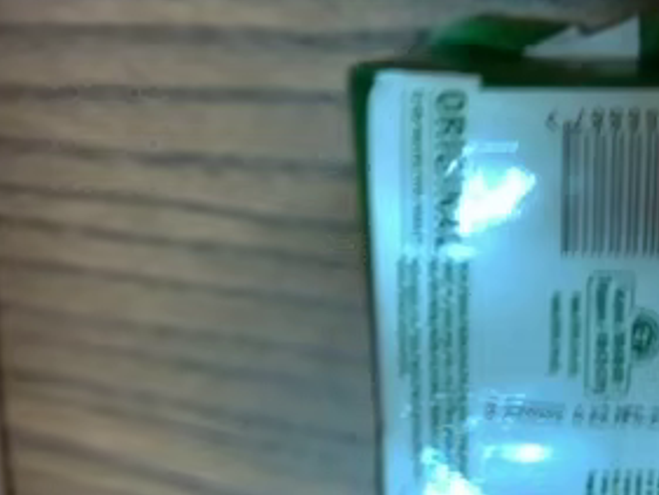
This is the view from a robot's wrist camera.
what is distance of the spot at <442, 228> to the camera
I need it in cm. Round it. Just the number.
9
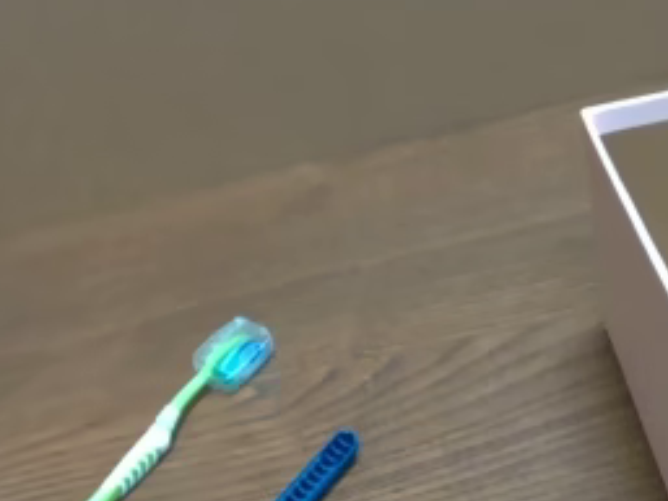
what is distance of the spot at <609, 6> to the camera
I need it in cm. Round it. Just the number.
56
